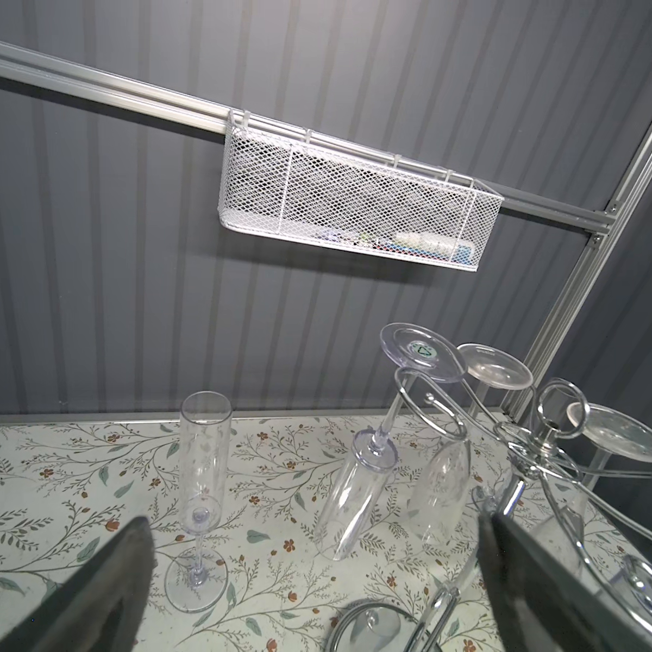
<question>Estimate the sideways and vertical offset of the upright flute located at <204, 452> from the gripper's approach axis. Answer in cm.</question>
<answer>Move 9.9 centimeters left and 15.5 centimeters down.</answer>
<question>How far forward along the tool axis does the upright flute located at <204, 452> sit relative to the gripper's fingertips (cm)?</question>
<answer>18.7 centimeters more.</answer>
